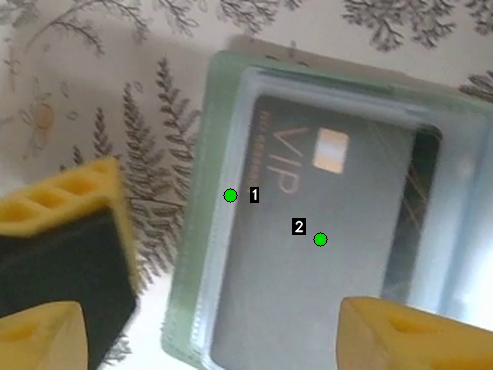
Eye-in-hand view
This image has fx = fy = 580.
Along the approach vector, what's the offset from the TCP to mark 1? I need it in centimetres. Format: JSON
{"estimate_cm": 9.1}
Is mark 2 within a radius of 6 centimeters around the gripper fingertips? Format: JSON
{"estimate": false}
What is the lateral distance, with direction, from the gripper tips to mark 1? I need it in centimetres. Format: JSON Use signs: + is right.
{"right_cm": 0.8}
